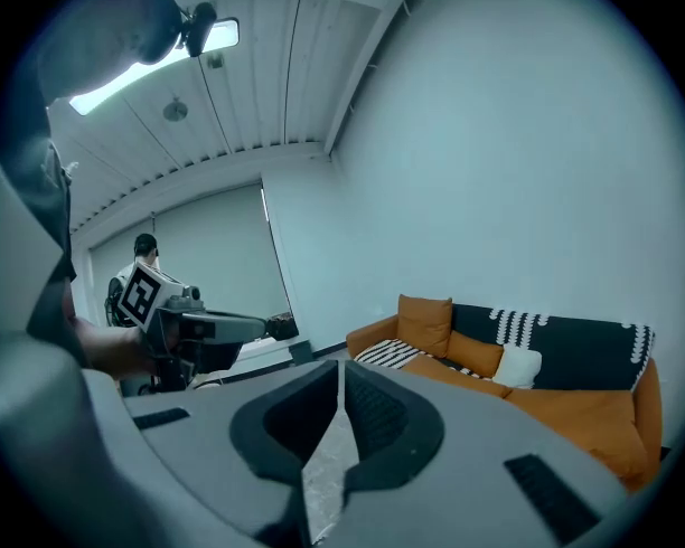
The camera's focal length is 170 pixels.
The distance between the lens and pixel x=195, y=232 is 1.804m.
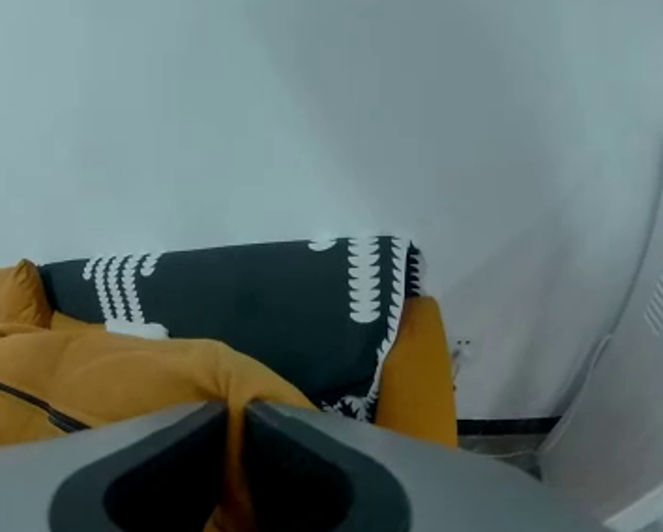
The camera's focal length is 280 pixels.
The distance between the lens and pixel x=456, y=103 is 0.352m.
